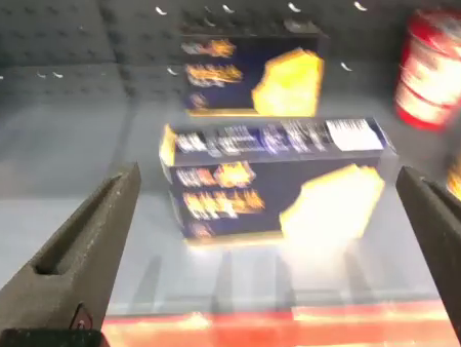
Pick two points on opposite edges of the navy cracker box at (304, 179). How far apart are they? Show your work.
True span ≈ 15.7 cm
Endpoints: (169, 185), (383, 177)
Span in the image = √((383 - 169)² + (185 - 177)²) = 214 px
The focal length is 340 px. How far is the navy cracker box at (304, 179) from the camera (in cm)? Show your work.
Depth = focal length × true span / span in the image = 340 × 15.7 / 214 = 24.9 cm
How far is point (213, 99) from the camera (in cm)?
40.3
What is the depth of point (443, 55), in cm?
34.0
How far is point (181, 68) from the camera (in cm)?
37.0
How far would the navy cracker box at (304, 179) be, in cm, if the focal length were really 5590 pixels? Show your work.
Depth = focal length × true span / span in the image = 5590 × 15.7 / 214 = 410.1 cm
